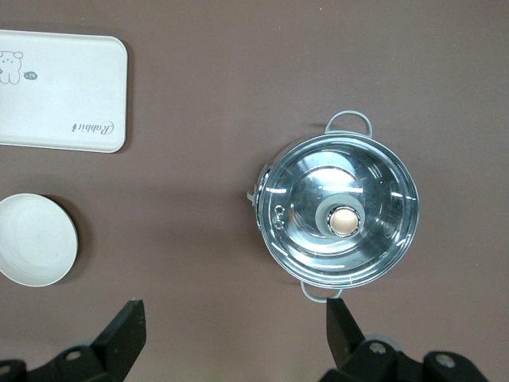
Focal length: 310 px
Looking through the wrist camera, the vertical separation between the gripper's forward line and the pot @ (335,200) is 1.6 centimeters up.
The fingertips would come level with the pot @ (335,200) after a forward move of 27.1 centimeters.
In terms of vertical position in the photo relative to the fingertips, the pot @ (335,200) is further up.
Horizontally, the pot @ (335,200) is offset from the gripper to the right.
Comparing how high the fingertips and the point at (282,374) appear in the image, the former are higher.
